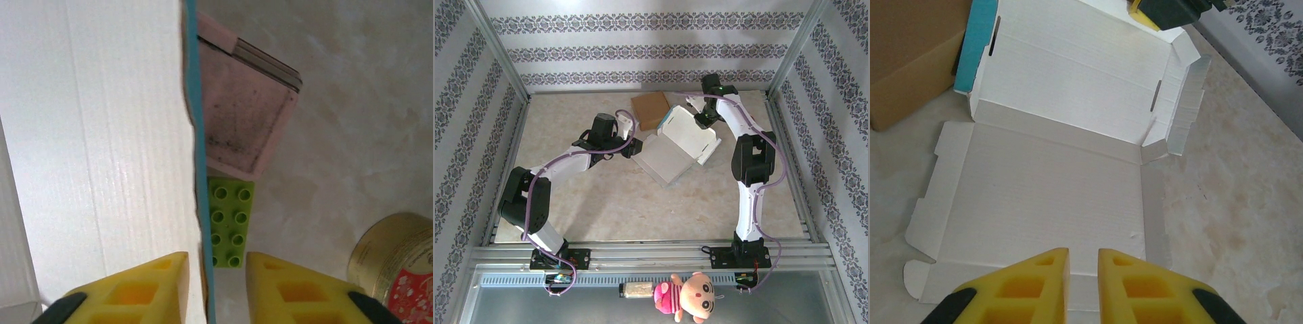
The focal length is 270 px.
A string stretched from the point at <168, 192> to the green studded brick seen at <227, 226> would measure 45 millimetres.
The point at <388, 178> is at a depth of 214 millimetres.
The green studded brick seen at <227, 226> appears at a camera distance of 179 millimetres.
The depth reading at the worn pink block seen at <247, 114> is 122 millimetres.
